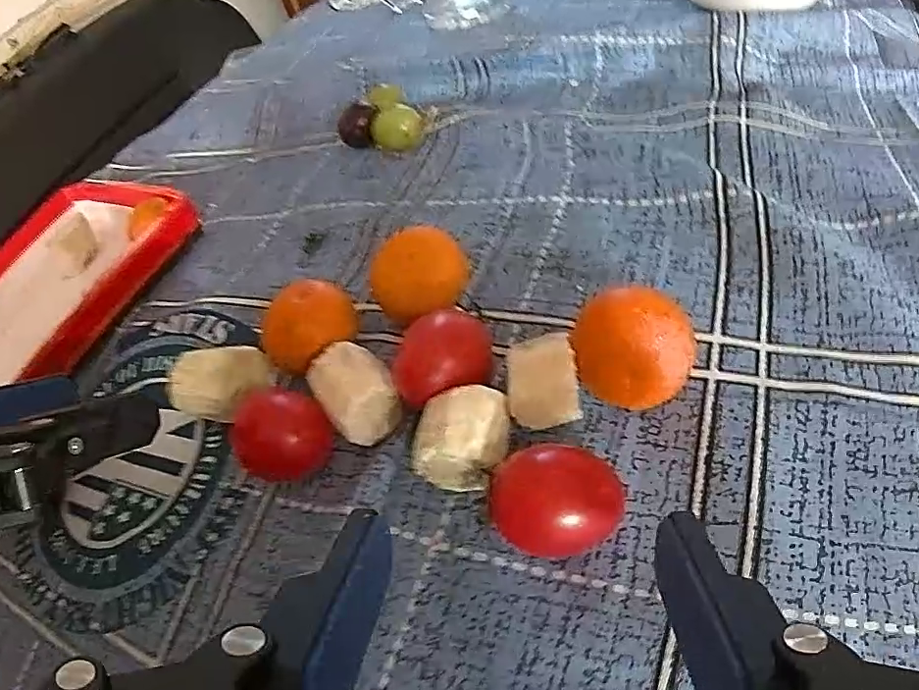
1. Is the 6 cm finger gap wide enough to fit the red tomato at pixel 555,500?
yes
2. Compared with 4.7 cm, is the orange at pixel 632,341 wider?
no
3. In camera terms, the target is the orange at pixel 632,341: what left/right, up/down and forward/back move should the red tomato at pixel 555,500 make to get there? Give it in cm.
right 2.2, up 3.9, forward 1.9
